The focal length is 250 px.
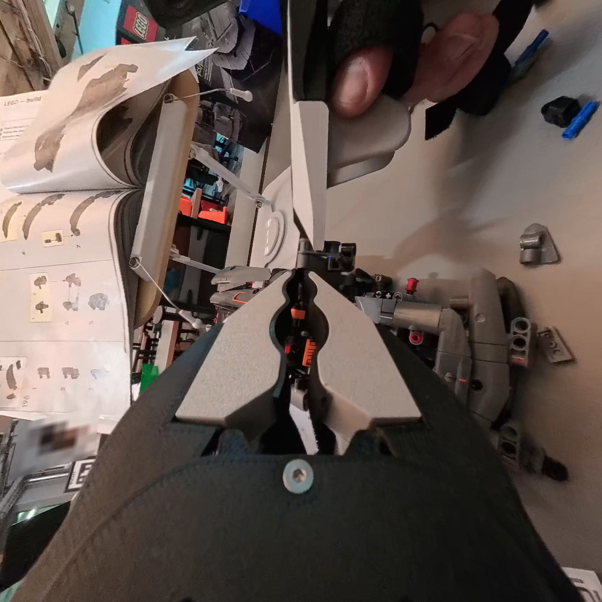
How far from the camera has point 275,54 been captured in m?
0.514

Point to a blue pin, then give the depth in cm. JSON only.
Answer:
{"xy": [581, 120], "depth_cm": 12.3}

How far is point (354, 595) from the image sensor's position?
3.6 centimetres

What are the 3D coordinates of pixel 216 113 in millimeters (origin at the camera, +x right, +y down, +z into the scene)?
(-161, -356, 480)

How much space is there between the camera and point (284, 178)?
1.351ft

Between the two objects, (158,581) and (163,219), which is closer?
(158,581)

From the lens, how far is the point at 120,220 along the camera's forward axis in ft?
0.843

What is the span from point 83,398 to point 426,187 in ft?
1.271

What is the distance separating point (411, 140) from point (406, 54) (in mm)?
127

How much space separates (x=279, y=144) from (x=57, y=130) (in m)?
0.311

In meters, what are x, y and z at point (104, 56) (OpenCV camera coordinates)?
(-0.270, -0.337, 0.348)

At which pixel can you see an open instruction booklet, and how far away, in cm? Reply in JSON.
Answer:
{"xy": [65, 228], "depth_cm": 26.7}

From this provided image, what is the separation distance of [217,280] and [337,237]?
0.492 feet

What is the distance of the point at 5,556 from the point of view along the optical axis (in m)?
1.163

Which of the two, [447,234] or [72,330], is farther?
[72,330]

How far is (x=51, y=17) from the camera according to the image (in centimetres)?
433.8

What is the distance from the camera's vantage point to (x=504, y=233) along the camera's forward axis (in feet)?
0.480

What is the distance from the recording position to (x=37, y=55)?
429.8 centimetres

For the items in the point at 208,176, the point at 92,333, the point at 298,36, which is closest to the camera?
the point at 298,36
